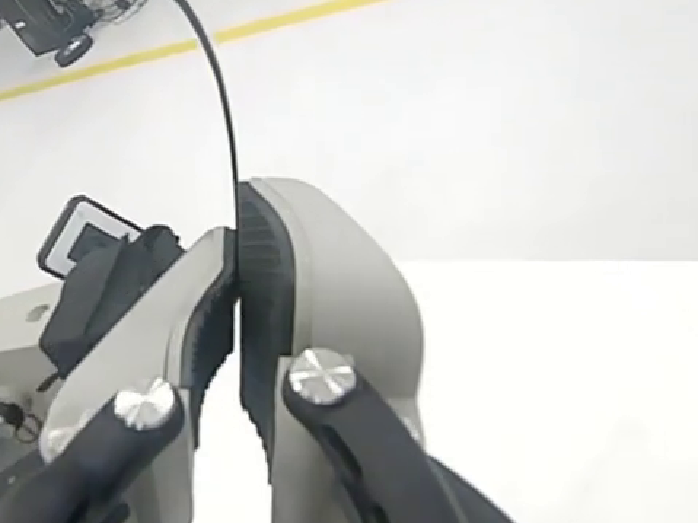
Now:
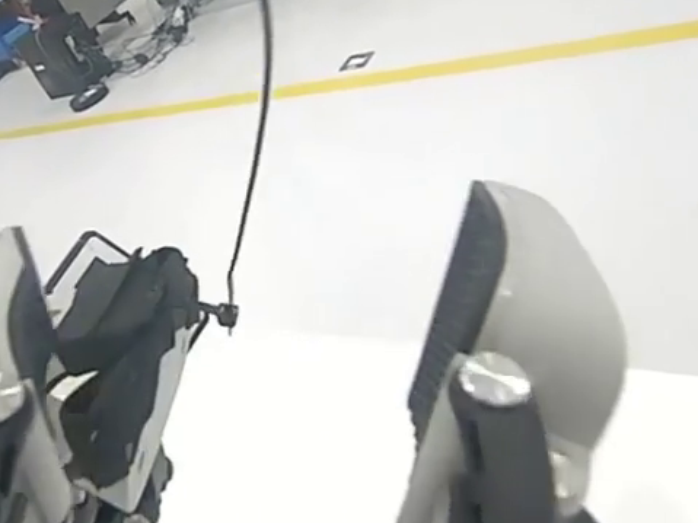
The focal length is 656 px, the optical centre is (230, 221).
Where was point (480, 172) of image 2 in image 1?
[479, 84]
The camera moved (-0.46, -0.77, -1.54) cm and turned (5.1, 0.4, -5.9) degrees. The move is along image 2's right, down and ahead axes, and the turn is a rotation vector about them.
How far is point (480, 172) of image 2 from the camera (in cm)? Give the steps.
Match in image 1: (479, 84)
Lens distortion: small
With the camera's turn undone = (479, 84) rotated by (-5.1, -0.4, 5.9) degrees = (480, 170)
Shift in y = 170 - 172 = -2 px, too small to triangulate
Estimated depth ≈ 178.9 cm
